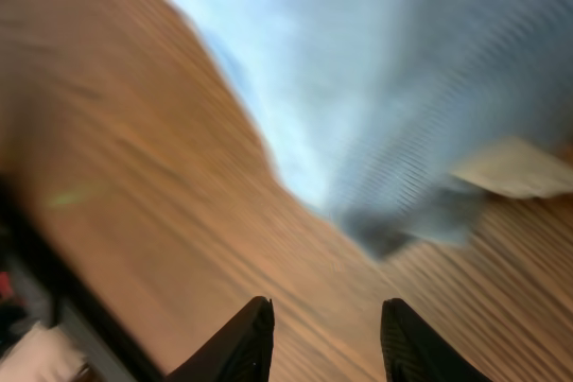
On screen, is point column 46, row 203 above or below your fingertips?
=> above
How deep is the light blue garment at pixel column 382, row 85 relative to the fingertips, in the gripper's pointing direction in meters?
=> 0.051
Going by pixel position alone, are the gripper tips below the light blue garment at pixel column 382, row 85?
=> yes
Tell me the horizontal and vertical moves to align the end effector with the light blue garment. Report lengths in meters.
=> right by 0.019, up by 0.054
